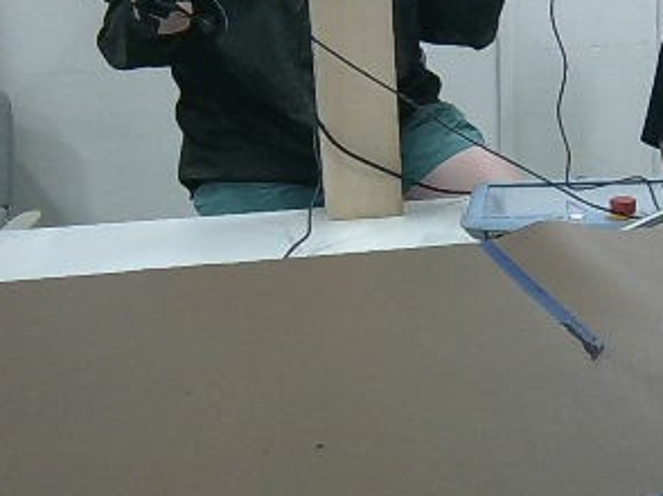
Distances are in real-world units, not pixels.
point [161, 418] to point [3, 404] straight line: 81 millimetres
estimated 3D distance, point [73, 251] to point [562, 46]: 1697 millimetres
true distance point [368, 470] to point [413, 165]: 1291 millimetres
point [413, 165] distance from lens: 1664 millimetres
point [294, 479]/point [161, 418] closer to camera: point [294, 479]
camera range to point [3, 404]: 495 millimetres
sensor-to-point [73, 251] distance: 1268 millimetres
